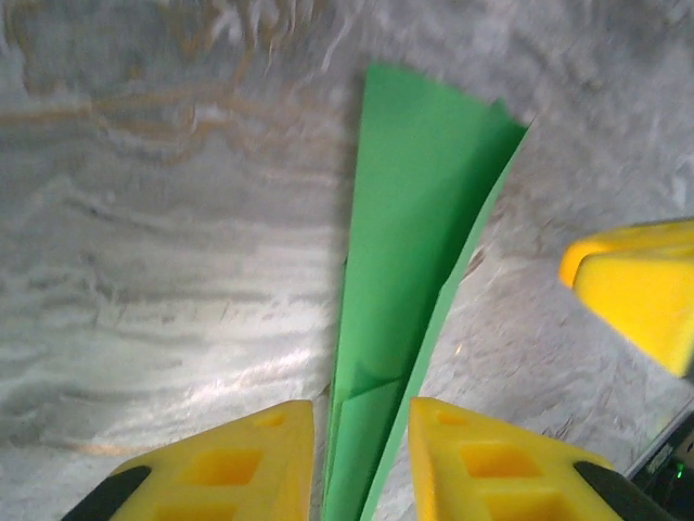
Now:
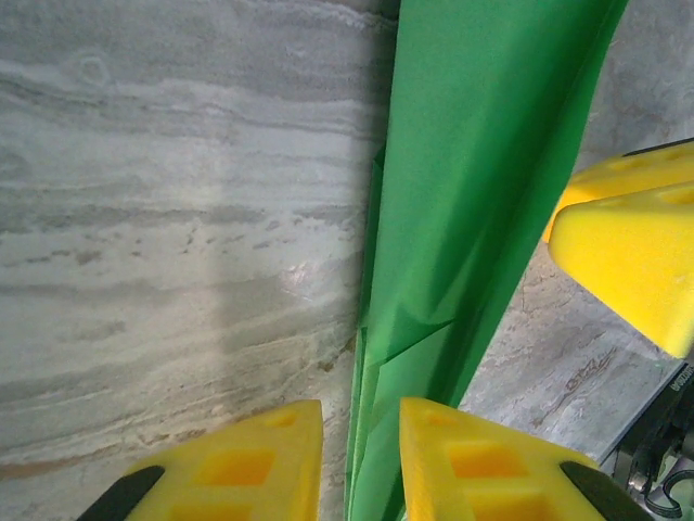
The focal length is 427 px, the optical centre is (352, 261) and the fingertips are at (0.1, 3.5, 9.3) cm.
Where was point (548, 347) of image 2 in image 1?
[499, 412]
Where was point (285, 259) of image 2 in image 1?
[283, 327]
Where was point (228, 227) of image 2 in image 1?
[248, 304]
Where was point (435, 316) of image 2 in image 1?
[386, 371]
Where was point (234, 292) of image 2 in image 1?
[249, 346]
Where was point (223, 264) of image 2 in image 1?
[243, 328]
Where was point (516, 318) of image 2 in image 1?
[465, 383]
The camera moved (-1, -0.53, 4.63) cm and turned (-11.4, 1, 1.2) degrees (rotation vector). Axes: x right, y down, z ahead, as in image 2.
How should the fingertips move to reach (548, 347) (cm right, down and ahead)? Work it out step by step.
In image 1: (499, 412)
Lens distortion: small
Corrected for the turn = (499, 412) rotated by (11.4, -1, -1.2) degrees = (486, 318)
Parallax in x = 486 - 548 = -62 px
Pixels from centre = 486 - 352 = 134 px
Depth = (focal length * move right - pixels from centre * move ahead) / parallax = (427 * (-1) - 134 * 4.63) / (-62) = (-427 - 620.42) / (-62) = -1047.42 / (-62) = 16.9 cm
Right of the camera = (x - centre x) * depth / focal length = (548 - 352) * 16.9 / 427 = 7.8 cm
Down from the camera = (y - centre y) * depth / focal length = (347 - 261) * 16.9 / 427 = 3.4 cm
From the fingertips = (right, down, depth) - fingertips = (7.8, 3.4, 16.9) - (0.1, 3.5, 9.3) = (7.7, -0.1, 7.6) cm
Between the fingers? no
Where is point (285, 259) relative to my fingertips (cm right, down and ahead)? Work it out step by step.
In image 1: (283, 327)
Lens distortion: small
Corrected for the turn = (283, 327) rotated by (11.4, -1, -1.2) degrees = (277, 243)
Parallax in y = 243 - 259 = -16 px
Pixels from centre = 243 - 261 = -18 px
Depth = (focal length * move down - pixels from centre * move ahead) / parallax = (427 * (-0.53) - (-18) * 4.63) / (-16) = (-226.31 - (-83.34)) / (-16) = -142.97 / (-16) = 8.9 cm
Right of the camera = (x - centre x) * depth / focal length = (285 - 352) * 8.9 / 427 = -1.4 cm
Down from the camera = (y - centre y) * depth / focal length = (259 - 261) * 8.9 / 427 = 0.0 cm
From the fingertips = (right, down, depth) - fingertips = (-1.4, 0.0, 8.9) - (0.1, 3.5, 9.3) = (-1.5, -3.5, -0.4) cm
Between the fingers? no
